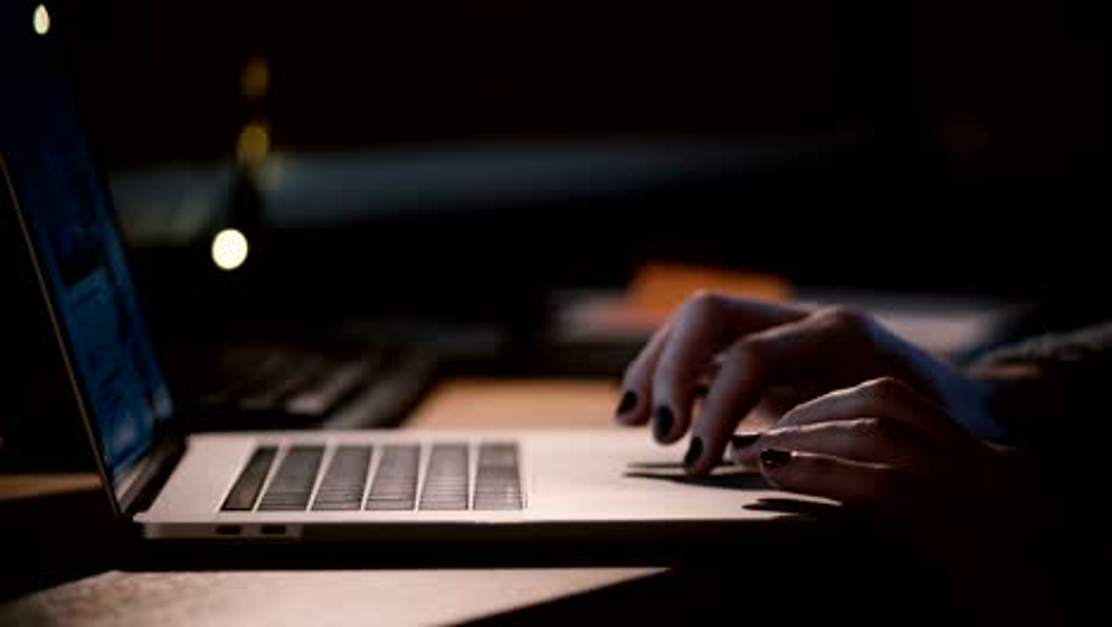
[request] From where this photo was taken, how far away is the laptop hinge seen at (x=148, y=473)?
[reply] The camera is 0.763 meters from the laptop hinge seen at (x=148, y=473).
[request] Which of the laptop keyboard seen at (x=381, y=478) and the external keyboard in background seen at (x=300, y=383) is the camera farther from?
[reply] The external keyboard in background.
